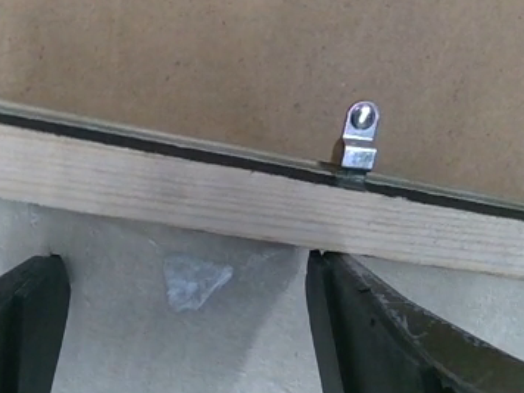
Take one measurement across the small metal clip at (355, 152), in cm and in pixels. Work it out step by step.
Real size ≈ 2.1 cm
Edges: (347, 185), (368, 102)
Size in pixels = √((368 − 347)² + (185 − 102)²) = 86 px
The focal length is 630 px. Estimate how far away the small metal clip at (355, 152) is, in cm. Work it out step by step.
Distance = focal length × real size / size in pixels = 630 × 2.1 / 86 = 15.4 cm
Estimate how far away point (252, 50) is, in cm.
13.7
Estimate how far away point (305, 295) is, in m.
0.163
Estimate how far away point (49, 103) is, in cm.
13.4
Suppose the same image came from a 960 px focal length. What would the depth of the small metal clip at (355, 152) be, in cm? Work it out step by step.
Distance = focal length × real size / size in pixels = 960 × 2.1 / 86 = 23.4 cm
